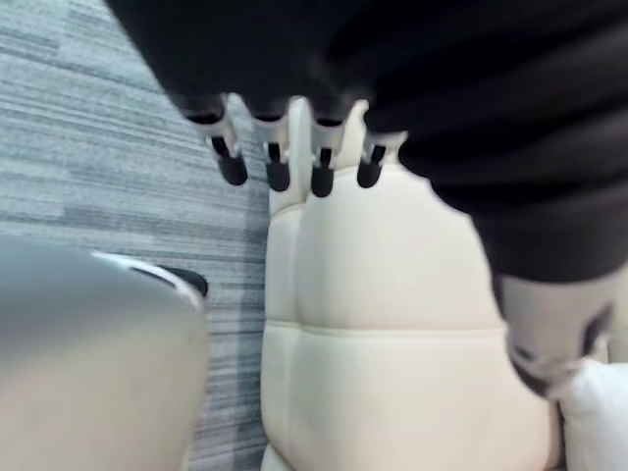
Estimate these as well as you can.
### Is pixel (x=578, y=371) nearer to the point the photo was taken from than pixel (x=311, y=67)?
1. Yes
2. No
2

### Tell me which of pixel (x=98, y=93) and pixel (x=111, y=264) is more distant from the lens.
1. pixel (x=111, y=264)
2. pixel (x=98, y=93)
2

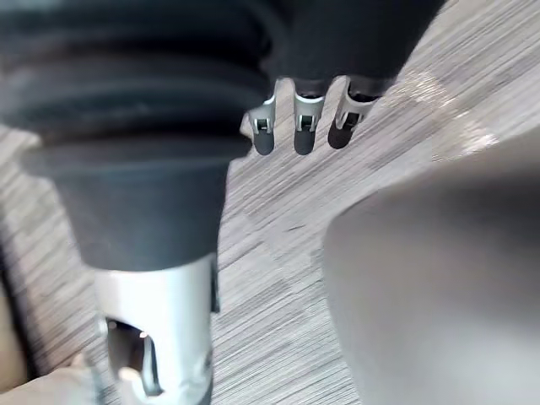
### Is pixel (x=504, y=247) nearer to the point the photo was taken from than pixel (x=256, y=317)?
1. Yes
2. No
1

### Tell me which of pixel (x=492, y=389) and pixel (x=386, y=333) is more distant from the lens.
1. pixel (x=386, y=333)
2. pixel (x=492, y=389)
1

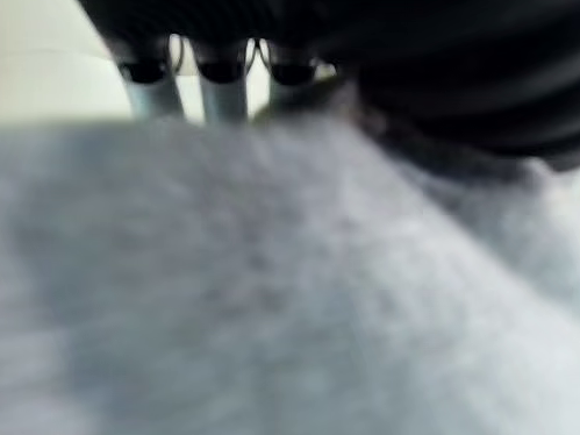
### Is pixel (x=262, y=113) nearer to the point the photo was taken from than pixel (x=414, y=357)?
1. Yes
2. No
2

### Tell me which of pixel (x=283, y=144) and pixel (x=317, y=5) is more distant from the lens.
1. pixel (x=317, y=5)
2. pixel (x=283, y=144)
2

